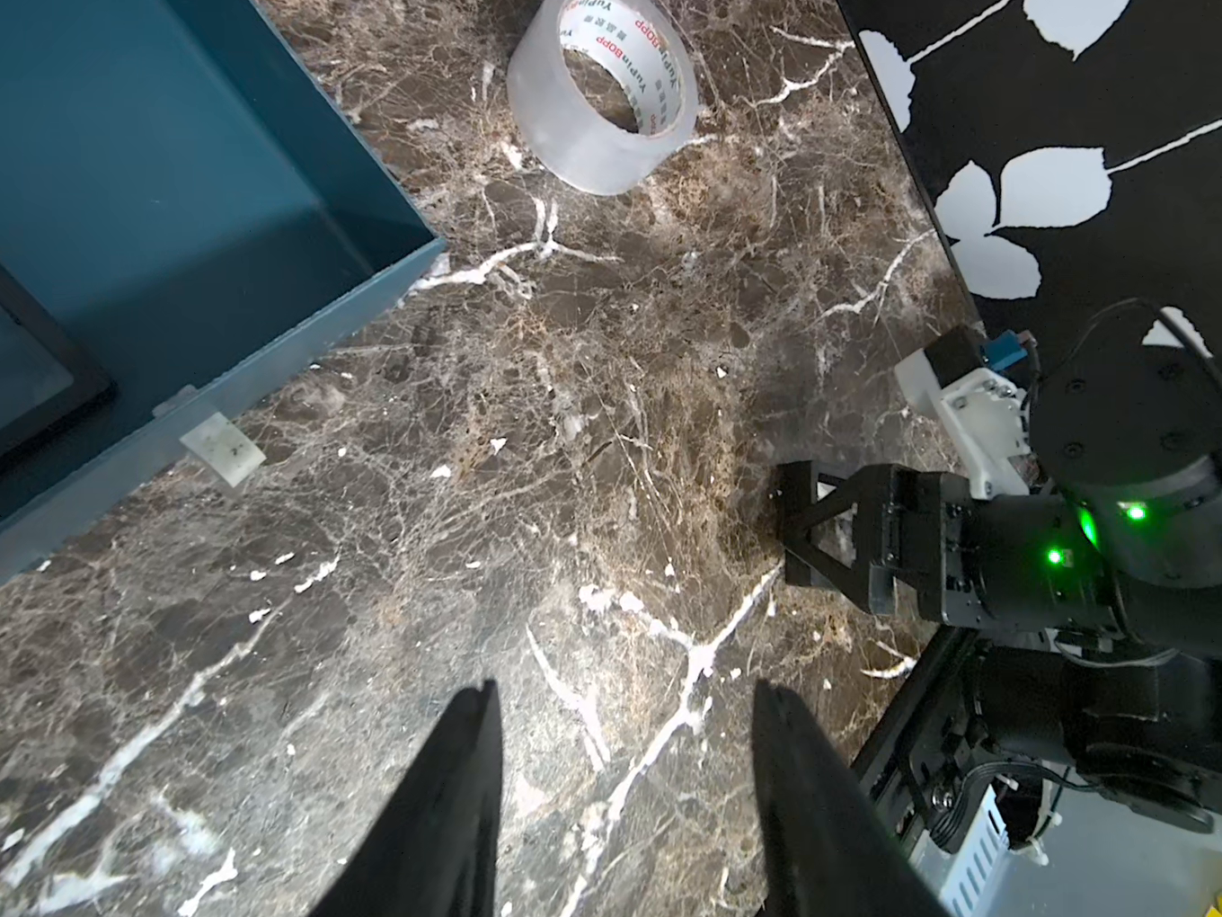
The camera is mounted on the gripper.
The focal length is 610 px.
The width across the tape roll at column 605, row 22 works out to 11 cm.
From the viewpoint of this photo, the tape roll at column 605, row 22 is 34 cm away.
